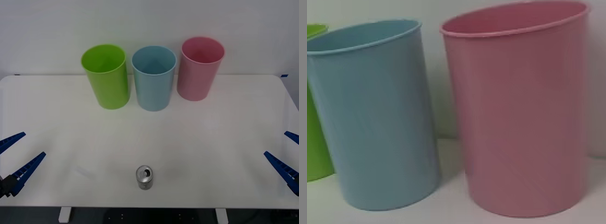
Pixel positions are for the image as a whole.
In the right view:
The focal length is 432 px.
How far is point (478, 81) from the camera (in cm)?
45.7
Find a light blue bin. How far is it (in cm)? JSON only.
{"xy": [376, 117], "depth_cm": 52.3}
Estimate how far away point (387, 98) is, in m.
0.517
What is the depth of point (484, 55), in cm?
43.5
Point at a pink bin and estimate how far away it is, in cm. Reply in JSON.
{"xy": [519, 117], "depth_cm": 45.7}
